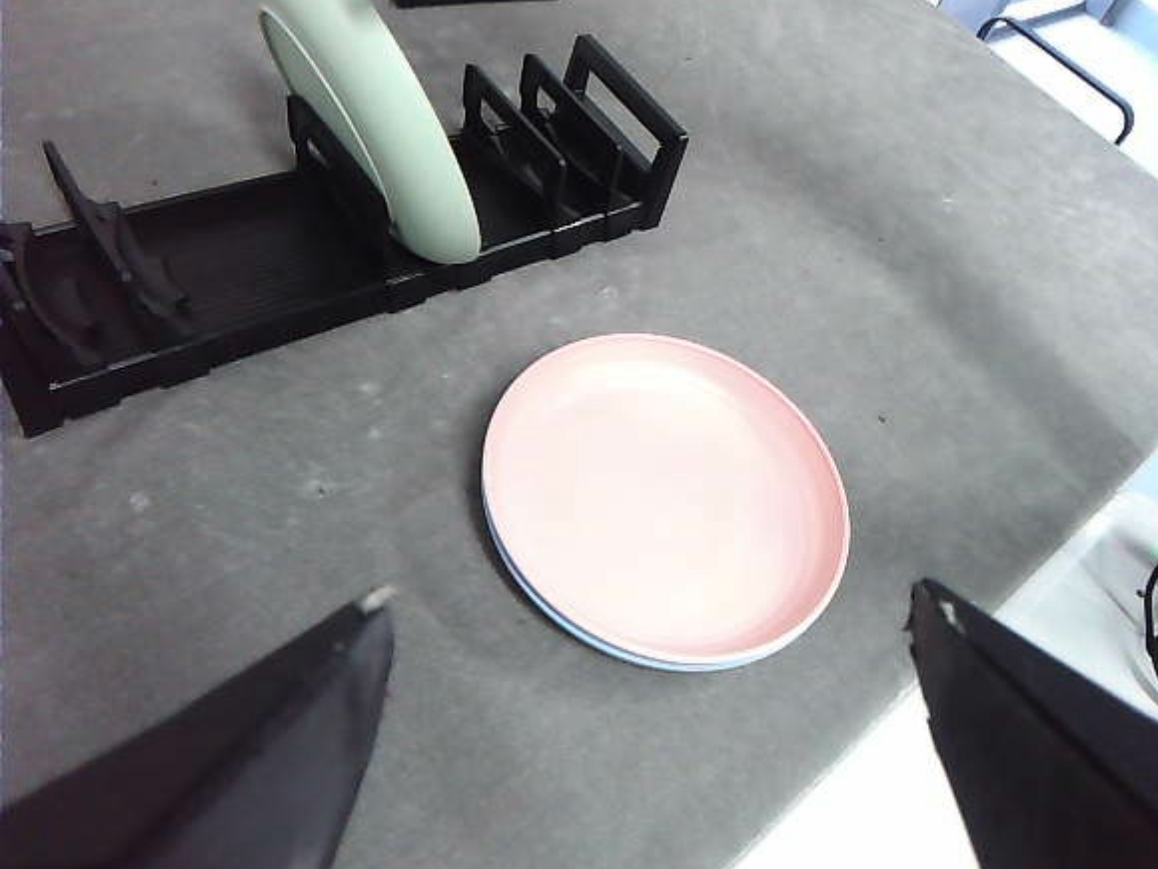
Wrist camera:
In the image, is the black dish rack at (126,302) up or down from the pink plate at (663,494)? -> Up
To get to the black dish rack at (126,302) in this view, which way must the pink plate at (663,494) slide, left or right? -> Left
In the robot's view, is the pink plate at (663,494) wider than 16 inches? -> No
